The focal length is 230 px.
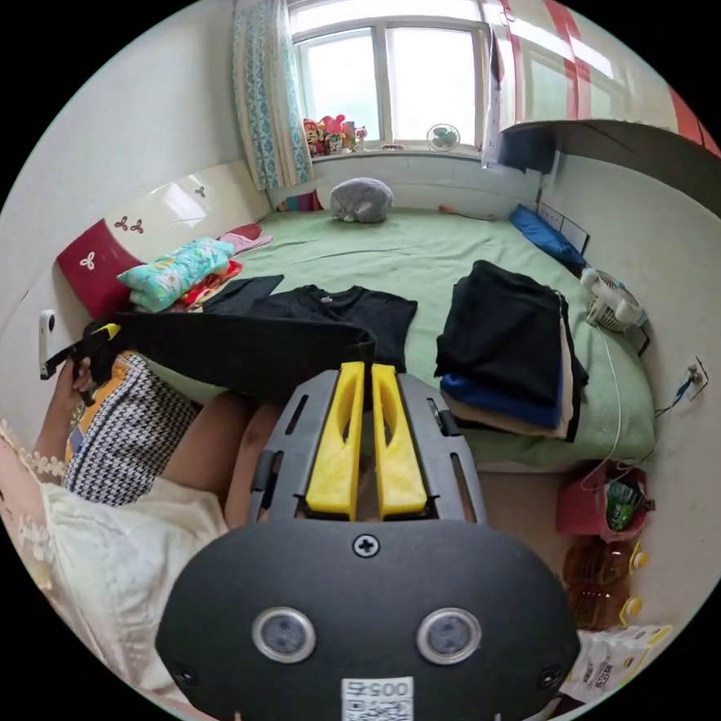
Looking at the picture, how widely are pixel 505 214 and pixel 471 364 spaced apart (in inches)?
69.42

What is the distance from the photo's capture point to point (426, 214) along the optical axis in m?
1.419

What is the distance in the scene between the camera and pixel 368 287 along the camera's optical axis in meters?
0.766

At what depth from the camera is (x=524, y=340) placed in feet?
1.187

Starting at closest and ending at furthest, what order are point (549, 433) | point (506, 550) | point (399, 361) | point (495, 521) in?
1. point (506, 550)
2. point (549, 433)
3. point (399, 361)
4. point (495, 521)

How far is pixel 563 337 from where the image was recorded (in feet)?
1.201

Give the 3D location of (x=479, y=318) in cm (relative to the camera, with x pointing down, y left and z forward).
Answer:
(-8.2, -22.9, 40.0)

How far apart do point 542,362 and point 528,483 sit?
69.7 centimetres

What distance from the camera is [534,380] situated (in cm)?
32.6

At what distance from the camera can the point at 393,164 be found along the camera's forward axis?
4.428 ft

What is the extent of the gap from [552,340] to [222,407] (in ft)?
2.272

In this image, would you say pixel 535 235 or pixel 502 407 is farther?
pixel 535 235

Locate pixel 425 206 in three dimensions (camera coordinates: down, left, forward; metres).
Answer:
(-1.199, -0.494, 1.505)

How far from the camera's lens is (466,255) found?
896 millimetres

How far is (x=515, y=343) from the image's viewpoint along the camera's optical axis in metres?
0.361

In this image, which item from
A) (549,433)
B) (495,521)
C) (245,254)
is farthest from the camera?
(245,254)

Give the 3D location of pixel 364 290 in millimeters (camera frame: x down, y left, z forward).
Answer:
(-234, -13, 739)

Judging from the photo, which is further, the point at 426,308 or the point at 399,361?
the point at 426,308

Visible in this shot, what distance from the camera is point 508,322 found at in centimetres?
37.9

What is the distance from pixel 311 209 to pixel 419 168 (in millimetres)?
940

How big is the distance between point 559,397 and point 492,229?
4.322 feet

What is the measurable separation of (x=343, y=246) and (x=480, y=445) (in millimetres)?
1040
